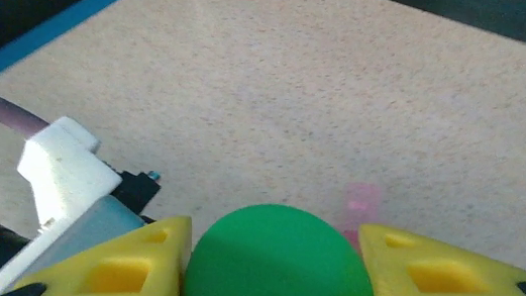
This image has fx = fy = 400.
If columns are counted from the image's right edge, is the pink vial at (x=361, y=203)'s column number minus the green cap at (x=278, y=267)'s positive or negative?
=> negative
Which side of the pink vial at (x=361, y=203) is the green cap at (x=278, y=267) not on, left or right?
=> right
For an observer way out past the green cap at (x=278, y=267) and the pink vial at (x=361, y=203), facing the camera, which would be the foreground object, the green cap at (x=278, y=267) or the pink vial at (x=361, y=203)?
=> the pink vial
